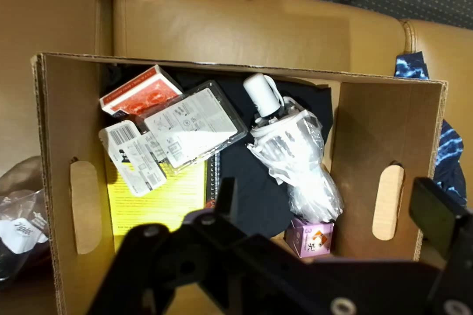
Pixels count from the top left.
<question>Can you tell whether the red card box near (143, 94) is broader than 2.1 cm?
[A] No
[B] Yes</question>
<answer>[B] Yes</answer>
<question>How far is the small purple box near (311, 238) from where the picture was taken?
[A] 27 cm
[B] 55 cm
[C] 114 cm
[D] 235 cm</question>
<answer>[B] 55 cm</answer>
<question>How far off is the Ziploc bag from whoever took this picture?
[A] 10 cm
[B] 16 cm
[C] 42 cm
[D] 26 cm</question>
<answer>[C] 42 cm</answer>
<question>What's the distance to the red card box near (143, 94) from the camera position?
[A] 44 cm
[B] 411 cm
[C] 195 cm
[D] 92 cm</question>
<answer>[A] 44 cm</answer>
